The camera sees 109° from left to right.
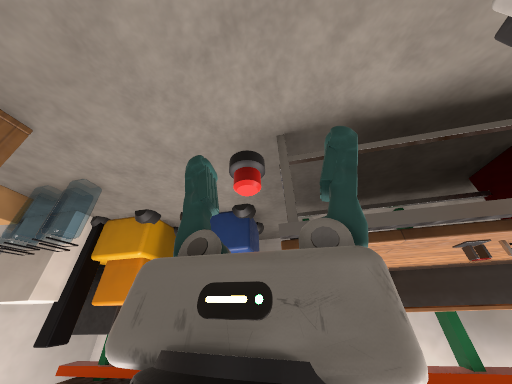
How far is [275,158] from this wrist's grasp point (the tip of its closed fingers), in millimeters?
1544

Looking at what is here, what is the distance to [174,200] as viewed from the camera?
2206mm

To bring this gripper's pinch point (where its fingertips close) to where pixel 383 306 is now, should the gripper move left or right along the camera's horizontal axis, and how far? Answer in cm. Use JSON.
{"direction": "right", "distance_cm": 1.9}

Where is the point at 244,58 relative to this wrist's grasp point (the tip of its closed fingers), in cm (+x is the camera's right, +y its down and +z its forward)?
(-6.7, -68.0, 84.3)

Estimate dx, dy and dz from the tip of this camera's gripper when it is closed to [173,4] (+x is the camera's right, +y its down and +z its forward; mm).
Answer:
(-360, -780, 663)

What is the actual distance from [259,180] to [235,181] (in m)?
0.040

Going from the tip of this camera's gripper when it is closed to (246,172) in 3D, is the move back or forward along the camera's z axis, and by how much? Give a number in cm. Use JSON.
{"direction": "forward", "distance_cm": 18.1}

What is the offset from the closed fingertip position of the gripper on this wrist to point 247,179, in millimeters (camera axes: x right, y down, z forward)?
(-20, 4, 173)

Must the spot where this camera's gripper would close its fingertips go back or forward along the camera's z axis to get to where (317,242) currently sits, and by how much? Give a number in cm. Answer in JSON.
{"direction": "back", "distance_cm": 5.8}

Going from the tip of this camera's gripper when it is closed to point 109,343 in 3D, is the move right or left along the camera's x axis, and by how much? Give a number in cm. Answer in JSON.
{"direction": "left", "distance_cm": 4.3}

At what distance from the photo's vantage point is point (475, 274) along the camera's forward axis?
154.6cm

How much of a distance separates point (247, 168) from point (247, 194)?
4.6 centimetres

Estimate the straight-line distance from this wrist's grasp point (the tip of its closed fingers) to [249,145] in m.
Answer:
1.414

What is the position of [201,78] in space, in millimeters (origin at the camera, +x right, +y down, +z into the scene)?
(-311, -647, 1040)

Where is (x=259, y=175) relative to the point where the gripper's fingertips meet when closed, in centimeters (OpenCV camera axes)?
(0.0, -0.4, 19.4)

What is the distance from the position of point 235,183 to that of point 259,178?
0.137 ft

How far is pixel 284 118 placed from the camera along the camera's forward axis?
1.282 m

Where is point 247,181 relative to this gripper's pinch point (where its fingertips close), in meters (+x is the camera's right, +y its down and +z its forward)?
(-0.020, 0.007, 0.174)

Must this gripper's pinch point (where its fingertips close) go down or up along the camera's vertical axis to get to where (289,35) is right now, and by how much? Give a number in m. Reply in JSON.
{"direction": "up", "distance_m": 0.736}

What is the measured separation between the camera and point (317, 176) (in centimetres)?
188.3
